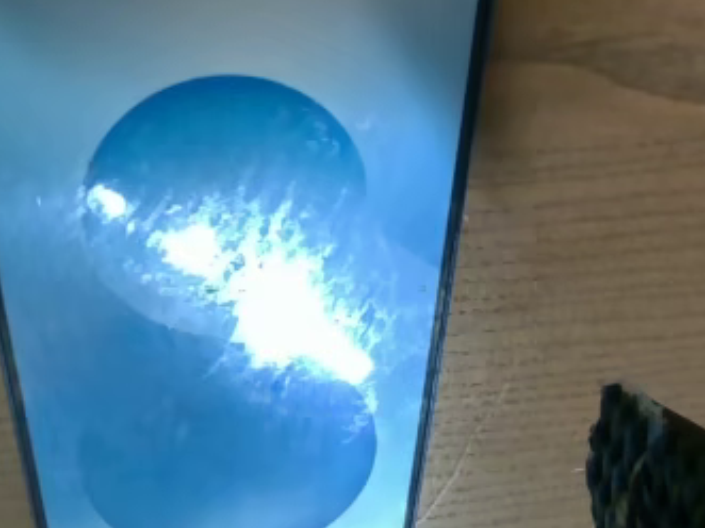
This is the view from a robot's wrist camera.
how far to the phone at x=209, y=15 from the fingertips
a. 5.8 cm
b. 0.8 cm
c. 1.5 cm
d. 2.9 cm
a

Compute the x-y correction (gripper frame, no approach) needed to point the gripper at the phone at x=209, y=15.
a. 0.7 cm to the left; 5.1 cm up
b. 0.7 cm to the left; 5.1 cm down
a

